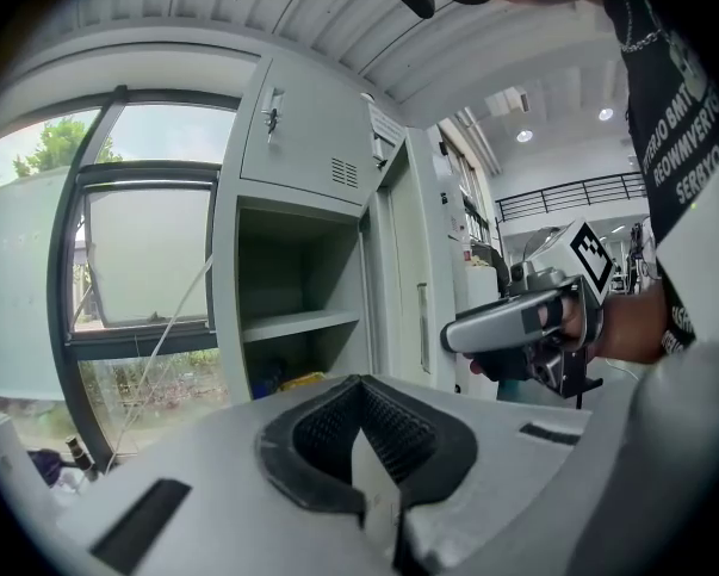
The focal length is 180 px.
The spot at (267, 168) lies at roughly 254 mm from the camera.
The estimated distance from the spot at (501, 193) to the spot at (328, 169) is 7564 mm.
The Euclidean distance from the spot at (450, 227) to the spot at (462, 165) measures 5325 mm.
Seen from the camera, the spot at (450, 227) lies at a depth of 688 mm.
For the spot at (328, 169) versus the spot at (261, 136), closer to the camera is the spot at (261, 136).
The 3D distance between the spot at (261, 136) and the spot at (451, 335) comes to 413 mm.
